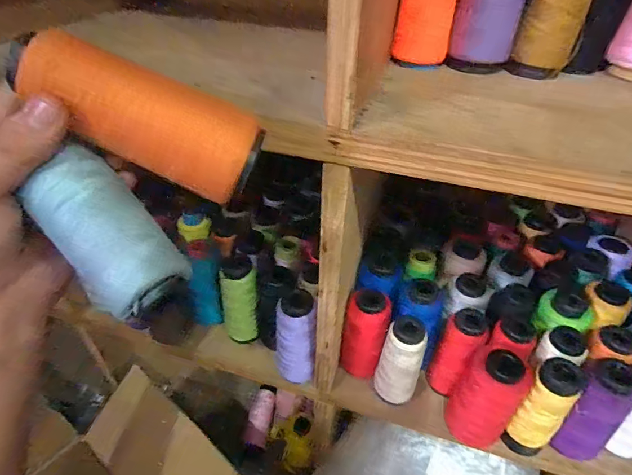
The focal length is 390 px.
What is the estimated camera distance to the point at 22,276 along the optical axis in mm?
205

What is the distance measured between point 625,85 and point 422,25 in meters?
0.168

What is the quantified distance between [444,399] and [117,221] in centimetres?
37.0

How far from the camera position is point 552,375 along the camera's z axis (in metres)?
0.337

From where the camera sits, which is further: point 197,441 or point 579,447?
point 197,441

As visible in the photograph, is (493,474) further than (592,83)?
Yes

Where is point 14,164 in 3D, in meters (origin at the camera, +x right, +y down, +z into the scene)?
(-0.134, -0.032, 0.173)

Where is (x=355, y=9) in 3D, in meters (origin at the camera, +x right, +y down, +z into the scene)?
(0.019, -0.112, 0.191)

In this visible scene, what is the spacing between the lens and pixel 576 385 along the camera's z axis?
329mm

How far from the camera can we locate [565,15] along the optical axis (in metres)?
0.294

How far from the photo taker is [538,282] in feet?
1.399

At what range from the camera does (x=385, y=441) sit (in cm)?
50.1

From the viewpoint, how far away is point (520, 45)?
31.1 cm

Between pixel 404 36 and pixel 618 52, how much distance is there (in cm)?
17.5

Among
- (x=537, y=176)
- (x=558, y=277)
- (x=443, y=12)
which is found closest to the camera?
(x=537, y=176)

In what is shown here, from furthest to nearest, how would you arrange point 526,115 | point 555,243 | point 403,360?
1. point 555,243
2. point 403,360
3. point 526,115

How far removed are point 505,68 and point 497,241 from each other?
217mm

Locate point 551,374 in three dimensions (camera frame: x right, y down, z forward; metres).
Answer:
(0.205, 0.119, 0.338)

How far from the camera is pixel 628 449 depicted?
376mm

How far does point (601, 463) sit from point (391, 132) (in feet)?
1.323

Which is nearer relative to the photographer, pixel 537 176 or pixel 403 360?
pixel 537 176

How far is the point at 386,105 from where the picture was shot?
0.263 meters

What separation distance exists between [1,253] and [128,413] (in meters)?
0.396
